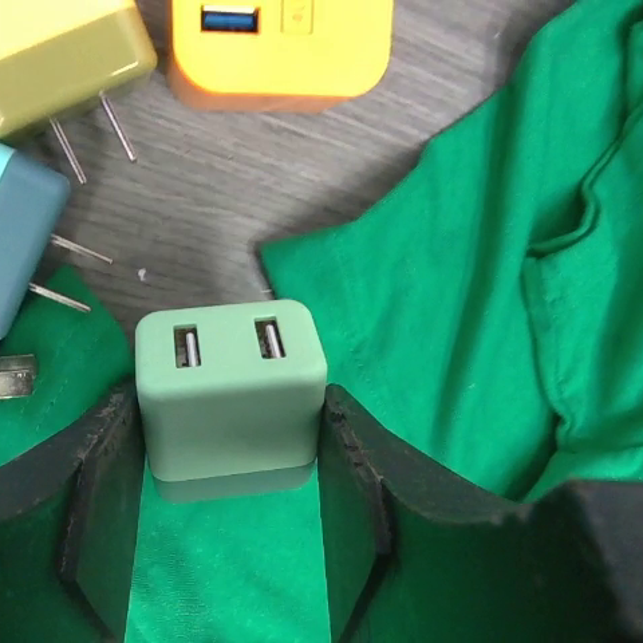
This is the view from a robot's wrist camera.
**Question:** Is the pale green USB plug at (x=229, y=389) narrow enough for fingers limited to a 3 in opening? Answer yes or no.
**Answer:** Yes

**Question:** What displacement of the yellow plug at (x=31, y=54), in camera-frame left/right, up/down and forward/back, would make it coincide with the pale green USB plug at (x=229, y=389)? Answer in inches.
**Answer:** 1.6 to the right, 2.6 down and 0.1 forward

